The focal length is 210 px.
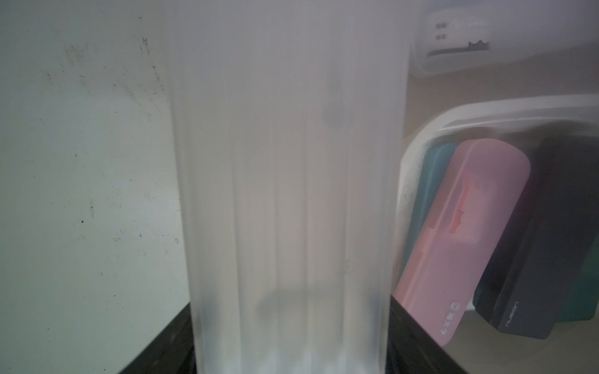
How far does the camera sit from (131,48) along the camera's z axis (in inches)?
7.63

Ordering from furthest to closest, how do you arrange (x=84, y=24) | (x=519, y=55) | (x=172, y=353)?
(x=519, y=55), (x=84, y=24), (x=172, y=353)

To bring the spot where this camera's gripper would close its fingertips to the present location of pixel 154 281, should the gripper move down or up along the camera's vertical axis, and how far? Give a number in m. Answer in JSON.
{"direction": "down", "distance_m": 0.051}

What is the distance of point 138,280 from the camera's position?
231 millimetres

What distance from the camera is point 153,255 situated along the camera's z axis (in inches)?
8.95

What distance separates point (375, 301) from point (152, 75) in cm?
24.8

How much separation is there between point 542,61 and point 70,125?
48.5cm

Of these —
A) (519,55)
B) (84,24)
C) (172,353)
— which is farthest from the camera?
(519,55)

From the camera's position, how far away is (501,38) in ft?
0.700

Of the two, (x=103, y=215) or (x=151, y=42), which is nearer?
(x=151, y=42)

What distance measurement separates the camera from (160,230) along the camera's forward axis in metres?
0.224

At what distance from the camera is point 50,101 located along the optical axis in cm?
19.5

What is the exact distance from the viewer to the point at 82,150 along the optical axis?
204mm

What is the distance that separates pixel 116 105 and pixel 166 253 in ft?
0.483

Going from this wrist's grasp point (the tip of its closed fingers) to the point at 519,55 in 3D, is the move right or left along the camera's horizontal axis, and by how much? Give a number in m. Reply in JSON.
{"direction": "right", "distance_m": 0.232}

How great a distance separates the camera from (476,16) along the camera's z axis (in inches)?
8.20

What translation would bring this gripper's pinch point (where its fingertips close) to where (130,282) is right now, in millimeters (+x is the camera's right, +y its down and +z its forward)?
(-184, 51, 135)

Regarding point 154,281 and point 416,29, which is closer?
point 416,29

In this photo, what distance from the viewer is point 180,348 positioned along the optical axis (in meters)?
0.067

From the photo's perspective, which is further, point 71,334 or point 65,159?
point 71,334

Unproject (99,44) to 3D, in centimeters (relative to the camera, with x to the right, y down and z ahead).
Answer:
(-18.0, -12.0, 19.1)

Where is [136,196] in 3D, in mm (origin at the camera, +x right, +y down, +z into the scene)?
(-166, 12, 216)

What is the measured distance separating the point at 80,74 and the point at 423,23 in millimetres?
331

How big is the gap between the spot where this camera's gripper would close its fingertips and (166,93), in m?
0.213

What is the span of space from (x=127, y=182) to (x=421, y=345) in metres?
0.263

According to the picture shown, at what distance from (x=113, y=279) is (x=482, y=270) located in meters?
0.379

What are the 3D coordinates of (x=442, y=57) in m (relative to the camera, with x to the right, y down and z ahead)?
(0.148, -0.121, 0.213)
